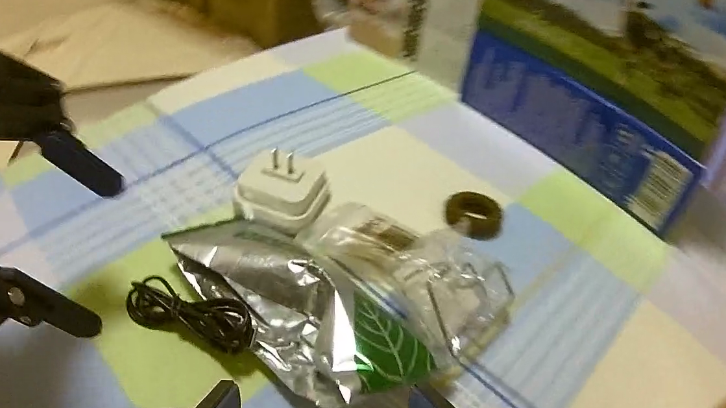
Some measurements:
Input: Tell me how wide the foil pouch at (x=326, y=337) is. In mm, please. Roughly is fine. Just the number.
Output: 68
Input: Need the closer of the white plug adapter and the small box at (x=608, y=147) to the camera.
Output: white plug adapter
